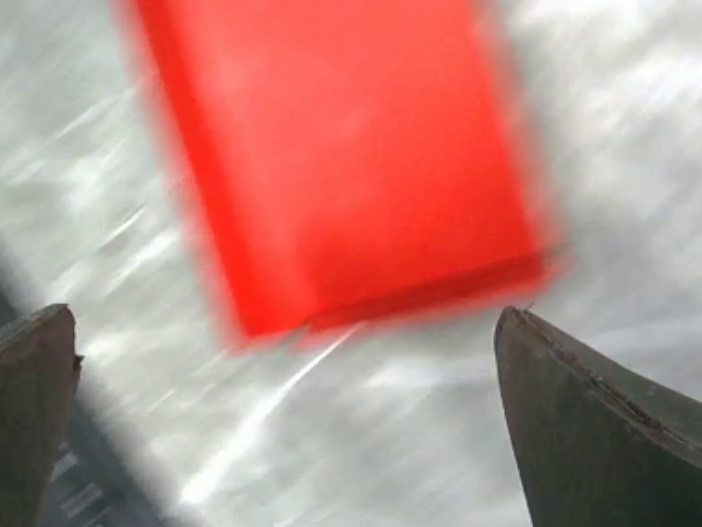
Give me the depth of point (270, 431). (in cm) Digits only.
26.9
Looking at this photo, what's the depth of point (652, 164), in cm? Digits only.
21.8
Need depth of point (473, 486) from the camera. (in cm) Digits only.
25.5
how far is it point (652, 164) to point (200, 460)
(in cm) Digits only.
18.9
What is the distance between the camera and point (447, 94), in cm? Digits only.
20.3
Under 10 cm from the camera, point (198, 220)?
No
